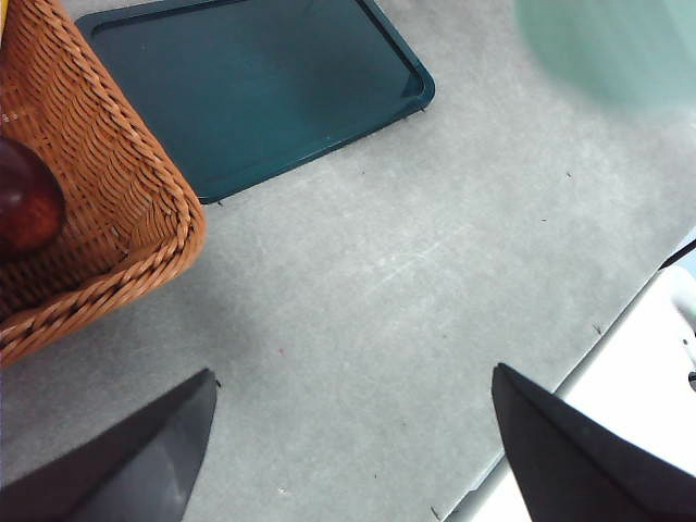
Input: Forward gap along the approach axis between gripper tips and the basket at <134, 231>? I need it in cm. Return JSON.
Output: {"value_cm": 17.0}
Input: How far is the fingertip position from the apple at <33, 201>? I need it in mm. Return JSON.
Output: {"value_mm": 202}
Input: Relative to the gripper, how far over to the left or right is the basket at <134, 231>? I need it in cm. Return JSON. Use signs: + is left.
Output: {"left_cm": 12.9}
